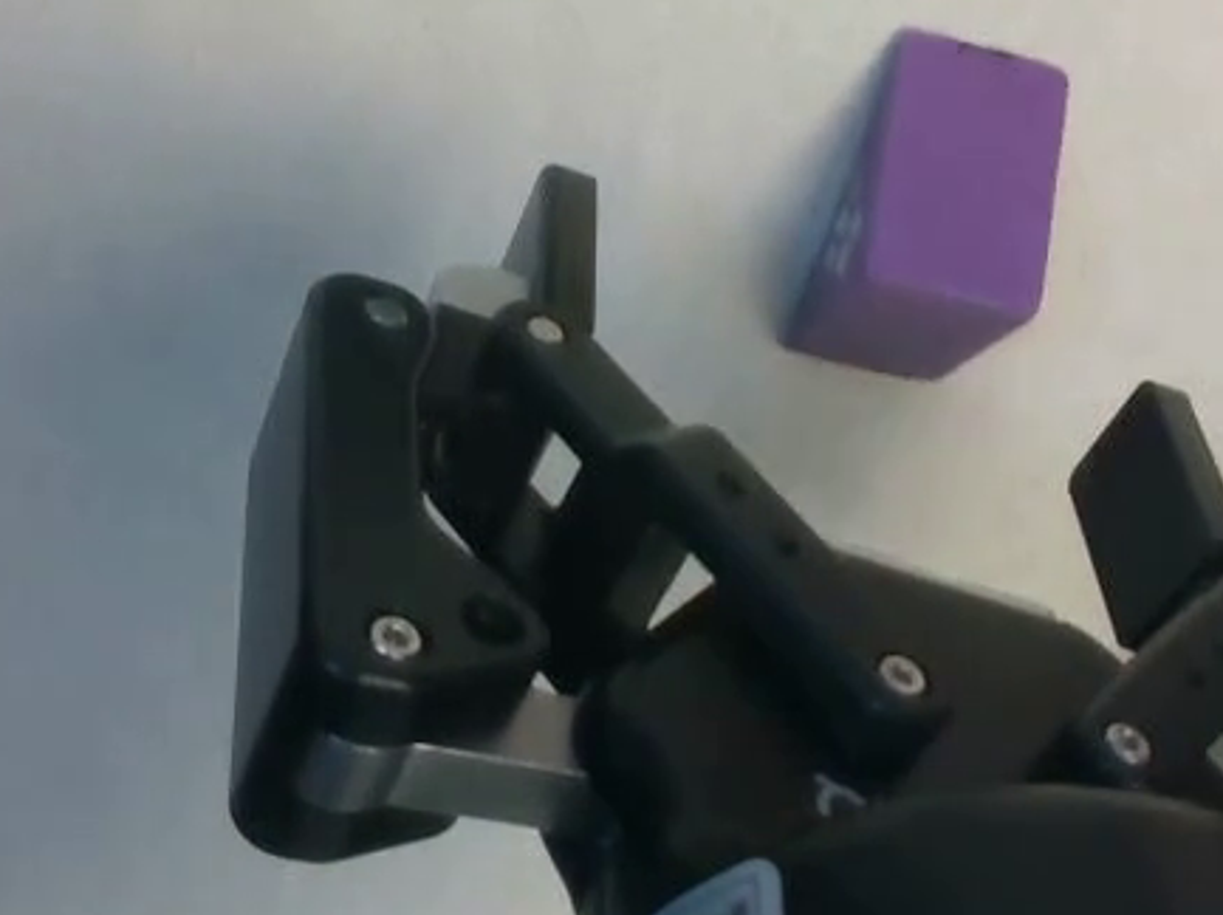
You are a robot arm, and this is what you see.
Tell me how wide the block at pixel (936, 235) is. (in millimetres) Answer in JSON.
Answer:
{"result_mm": 34}
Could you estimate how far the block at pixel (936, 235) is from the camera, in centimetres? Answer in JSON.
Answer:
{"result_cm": 26.7}
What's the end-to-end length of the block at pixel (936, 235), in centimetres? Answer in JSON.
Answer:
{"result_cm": 5.7}
